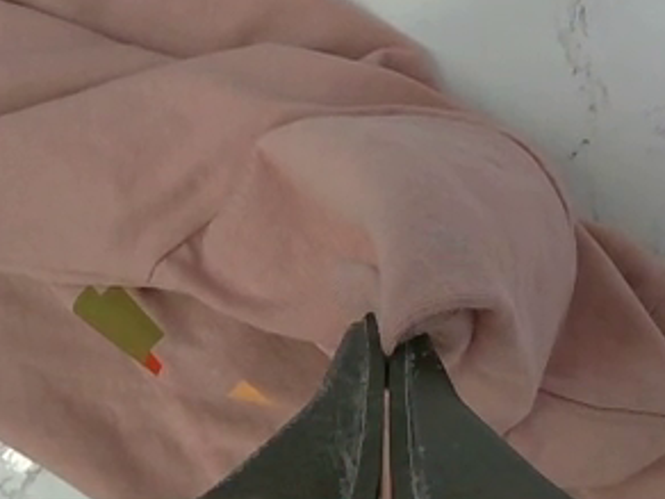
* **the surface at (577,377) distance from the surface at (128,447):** 169 millimetres
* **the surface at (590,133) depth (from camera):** 308 millimetres
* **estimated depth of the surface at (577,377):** 251 millimetres
